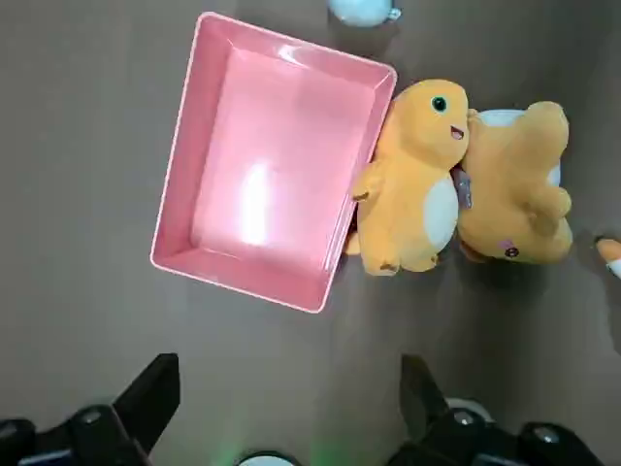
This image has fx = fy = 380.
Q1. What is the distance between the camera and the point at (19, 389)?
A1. 65.8 cm

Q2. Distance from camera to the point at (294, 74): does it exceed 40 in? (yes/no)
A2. no

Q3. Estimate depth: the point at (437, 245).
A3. 46.5 cm

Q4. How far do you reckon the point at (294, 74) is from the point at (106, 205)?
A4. 35.1 cm

